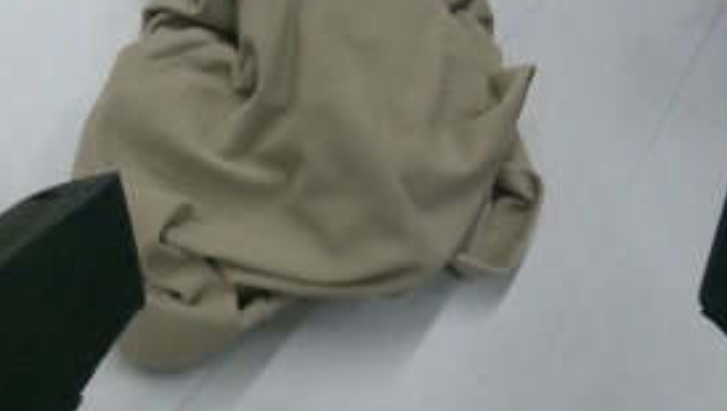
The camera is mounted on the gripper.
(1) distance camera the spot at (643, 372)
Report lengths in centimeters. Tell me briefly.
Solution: It's about 21.7 cm away.
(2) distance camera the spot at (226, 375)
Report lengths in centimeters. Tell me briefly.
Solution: It's about 18.9 cm away.
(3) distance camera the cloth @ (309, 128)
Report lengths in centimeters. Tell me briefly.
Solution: It's about 18.5 cm away.
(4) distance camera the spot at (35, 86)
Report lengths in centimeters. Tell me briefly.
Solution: It's about 24.2 cm away.
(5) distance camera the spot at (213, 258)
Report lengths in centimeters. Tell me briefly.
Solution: It's about 17.8 cm away.
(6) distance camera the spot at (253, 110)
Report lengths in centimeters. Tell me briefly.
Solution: It's about 19.4 cm away.
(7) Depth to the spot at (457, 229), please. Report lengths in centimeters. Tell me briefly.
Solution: 19.7 cm or so.
